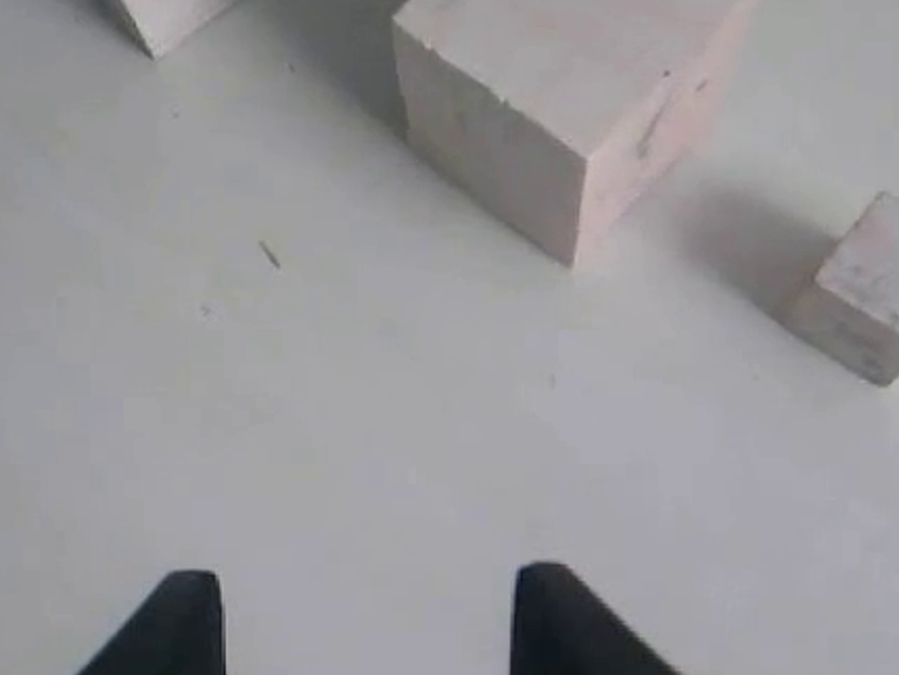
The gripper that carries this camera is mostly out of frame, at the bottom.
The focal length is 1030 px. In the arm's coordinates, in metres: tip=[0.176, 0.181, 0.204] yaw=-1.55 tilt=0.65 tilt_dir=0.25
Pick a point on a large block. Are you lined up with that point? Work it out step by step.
Large block: pixel (563, 57)
Going straight down, the gripper lands at: (461, 647)
Gap right in the picture ≈ 0.038 m
Gap up in the picture ≈ 0.172 m
Picture right, in the arm's axes = (cos(yaw), sin(yaw)) = (cos(-1.55), sin(-1.55)) = (0.021, -1.000)
Picture up, in the arm's axes = (-sin(yaw), cos(yaw)) = (1.000, 0.021)
Move = gap right × picture right + gap up × picture up = 0.038 × (0.021, -1.000) + 0.172 × (1.000, 0.021) = (0.173, -0.034) m
New position = tip + move = (0.176, 0.181) + (0.173, -0.034) = (0.349, 0.147) m
Distance to move = √(0.173² + (-0.034)²) = 0.176 m
Lined up (within 0.02 m)? 0.176 ≥ 0.02, so no
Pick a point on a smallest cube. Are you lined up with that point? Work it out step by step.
Smallest cube: pixel (893, 283)
Going straight down, the gripper lands at: (461, 647)
Gap right in the picture ≈ 0.133 m
Gap up in the picture ≈ 0.107 m
Picture right, in the arm's axes = (cos(yaw), sin(yaw)) = (cos(-1.55), sin(-1.55)) = (0.021, -1.000)
Picture up, in the arm's axes = (-sin(yaw), cos(yaw)) = (1.000, 0.021)
Move = gap right × picture right + gap up × picture up = 0.133 × (0.021, -1.000) + 0.107 × (1.000, 0.021) = (0.110, -0.131) m
New position = tip + move = (0.176, 0.181) + (0.110, -0.131) = (0.286, 0.050) m
Distance to move = √(0.110² + (-0.131)²) = 0.171 m
Lined up (within 0.02 m)? 0.171 ≥ 0.02, so no
